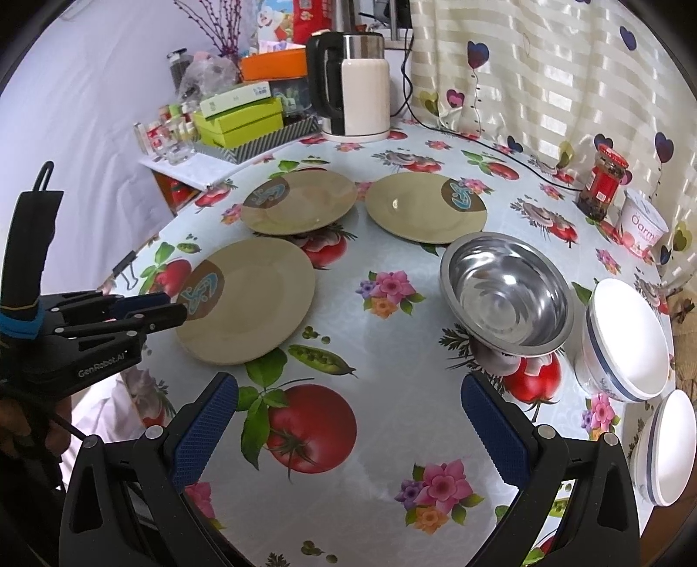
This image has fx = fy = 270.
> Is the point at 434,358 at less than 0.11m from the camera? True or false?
False.
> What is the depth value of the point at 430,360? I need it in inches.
Close to 7.9in.
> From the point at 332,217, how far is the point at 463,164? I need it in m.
About 0.291m.
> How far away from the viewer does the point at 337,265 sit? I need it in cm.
It's 26.6cm away.
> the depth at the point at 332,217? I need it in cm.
It's about 29.1cm away.
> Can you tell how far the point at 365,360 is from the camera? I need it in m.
0.204m from the camera.
